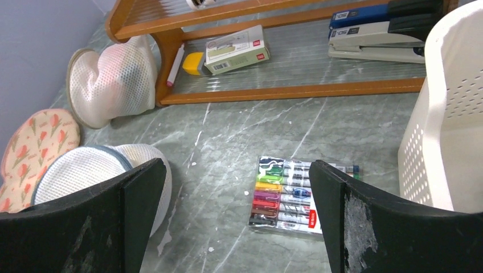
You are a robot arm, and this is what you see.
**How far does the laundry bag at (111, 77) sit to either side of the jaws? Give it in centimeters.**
22 cm left or so.

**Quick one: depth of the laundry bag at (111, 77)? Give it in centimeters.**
I'd say 41 cm.

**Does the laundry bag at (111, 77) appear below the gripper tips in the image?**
No.

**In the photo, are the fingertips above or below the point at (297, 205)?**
The fingertips appear above the point at (297, 205) in the photo.

